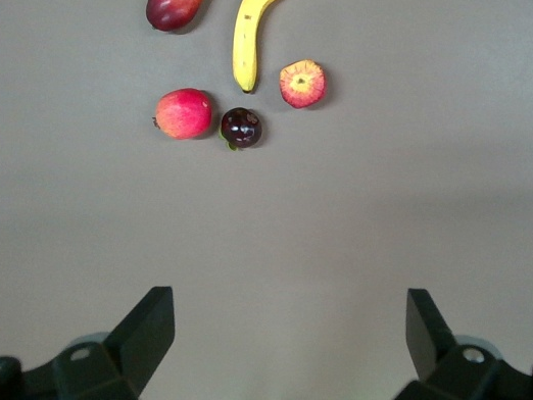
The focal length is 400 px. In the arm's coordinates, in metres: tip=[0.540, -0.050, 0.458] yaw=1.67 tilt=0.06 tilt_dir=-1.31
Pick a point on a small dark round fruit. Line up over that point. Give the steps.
Small dark round fruit: at (240, 123)
Going straight down, the gripper lands at: (326, 169)
Gap right in the image ≈ -0.121 m
Gap up in the image ≈ 0.074 m
Image right, in the arm's axes = (cos(yaw), sin(yaw)) = (cos(1.67), sin(1.67)) = (-0.099, 0.995)
Image up, in the arm's axes = (-sin(yaw), cos(yaw)) = (-0.995, -0.099)
Move = gap right * image right + gap up * image up = -0.121 * (-0.099, 0.995) + 0.074 * (-0.995, -0.099) = (-0.062, -0.128) m
Target = tip + move = (0.540, -0.050) + (-0.062, -0.128) = (0.478, -0.178) m
Distance to move = sqrt((-0.062)^2 + (-0.128)^2) = 0.142 m
Lined up before moving (within 0.02 m)? 0.142 >= 0.02, so no
